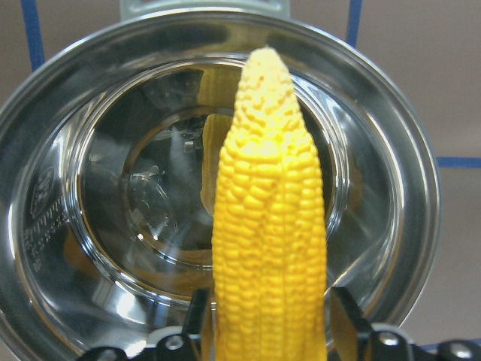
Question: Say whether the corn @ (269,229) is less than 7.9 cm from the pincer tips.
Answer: Yep

